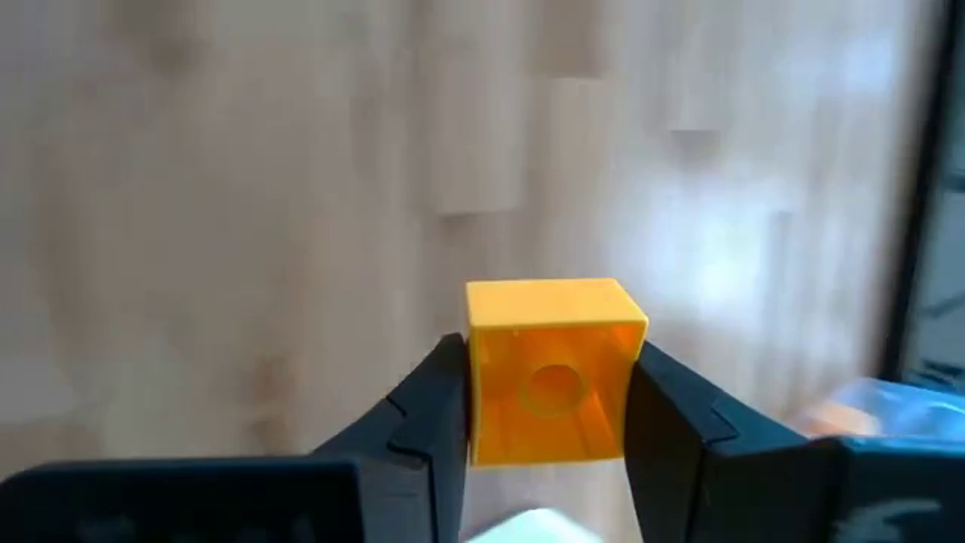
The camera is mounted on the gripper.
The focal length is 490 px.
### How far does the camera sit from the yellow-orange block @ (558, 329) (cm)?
8.6 centimetres

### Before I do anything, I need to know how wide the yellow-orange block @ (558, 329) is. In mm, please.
29 millimetres

